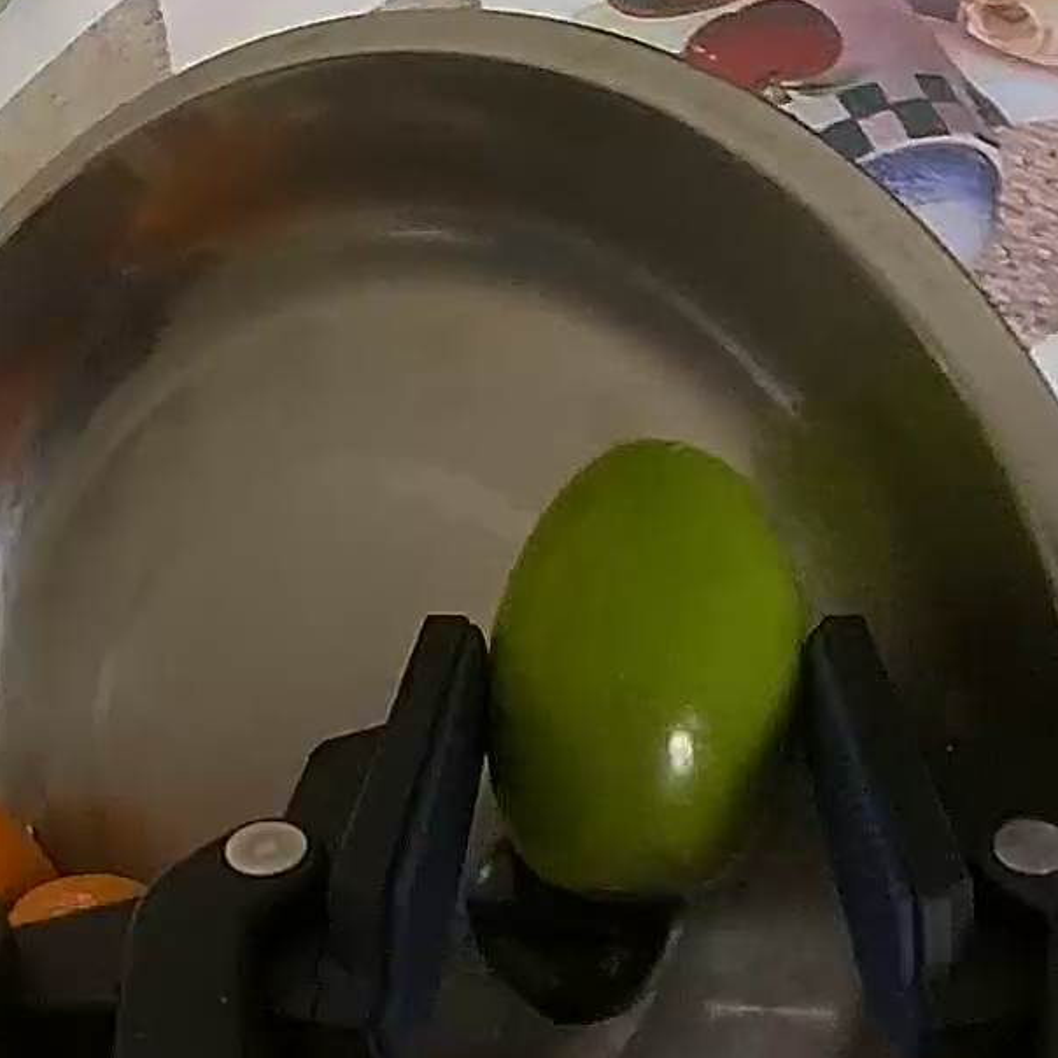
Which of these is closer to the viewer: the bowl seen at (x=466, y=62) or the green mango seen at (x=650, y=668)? The green mango.
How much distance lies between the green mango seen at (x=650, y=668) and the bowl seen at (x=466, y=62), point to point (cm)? About 8.7 cm apart.
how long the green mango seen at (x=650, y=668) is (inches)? It's about 2.1 in long.
